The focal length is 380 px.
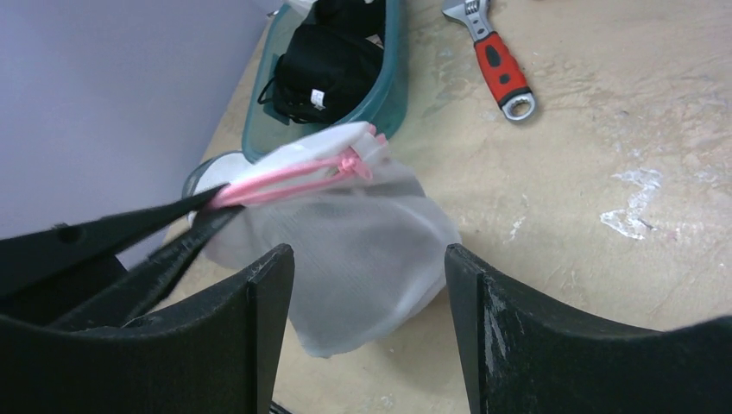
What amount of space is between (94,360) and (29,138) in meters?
0.787

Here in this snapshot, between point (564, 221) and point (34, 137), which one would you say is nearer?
point (564, 221)

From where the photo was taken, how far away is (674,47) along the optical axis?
12.40 inches

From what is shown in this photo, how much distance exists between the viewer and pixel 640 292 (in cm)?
26.2

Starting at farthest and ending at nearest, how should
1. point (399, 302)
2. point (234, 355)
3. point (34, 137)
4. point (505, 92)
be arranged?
point (34, 137)
point (505, 92)
point (399, 302)
point (234, 355)

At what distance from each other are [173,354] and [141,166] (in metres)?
0.808

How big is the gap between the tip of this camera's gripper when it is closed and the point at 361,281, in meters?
0.093

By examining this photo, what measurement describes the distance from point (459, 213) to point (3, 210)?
2.338 feet

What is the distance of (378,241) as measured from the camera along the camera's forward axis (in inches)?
9.53

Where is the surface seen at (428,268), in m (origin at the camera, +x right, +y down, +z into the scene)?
(0.038, 0.038, 0.257)

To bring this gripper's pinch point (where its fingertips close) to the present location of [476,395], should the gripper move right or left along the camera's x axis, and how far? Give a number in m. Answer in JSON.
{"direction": "right", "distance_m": 0.031}

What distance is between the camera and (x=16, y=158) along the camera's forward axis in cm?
60.1

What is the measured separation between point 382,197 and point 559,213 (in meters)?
0.166

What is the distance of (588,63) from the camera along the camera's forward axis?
1.166ft

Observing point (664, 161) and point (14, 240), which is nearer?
point (14, 240)

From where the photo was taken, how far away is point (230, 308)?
0.279ft

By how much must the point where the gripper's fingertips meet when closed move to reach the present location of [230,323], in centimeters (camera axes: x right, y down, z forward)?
(-3.0, 0.9, -6.6)

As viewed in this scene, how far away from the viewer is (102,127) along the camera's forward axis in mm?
685

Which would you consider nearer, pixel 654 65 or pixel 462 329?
pixel 462 329

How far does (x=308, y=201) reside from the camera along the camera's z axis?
0.222m

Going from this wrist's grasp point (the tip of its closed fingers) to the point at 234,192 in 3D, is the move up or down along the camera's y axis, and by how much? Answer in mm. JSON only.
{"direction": "up", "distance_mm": 26}

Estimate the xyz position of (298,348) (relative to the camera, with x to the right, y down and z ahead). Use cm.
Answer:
(-8.5, 15.4, 42.4)

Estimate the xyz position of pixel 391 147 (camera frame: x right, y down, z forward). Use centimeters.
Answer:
(2.3, -8.1, 46.6)

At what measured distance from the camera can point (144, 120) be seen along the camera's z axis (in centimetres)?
73.6

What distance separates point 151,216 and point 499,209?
28.2 cm

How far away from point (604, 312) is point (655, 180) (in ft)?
0.359

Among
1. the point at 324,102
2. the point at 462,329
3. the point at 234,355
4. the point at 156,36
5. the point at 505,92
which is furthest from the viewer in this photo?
the point at 156,36
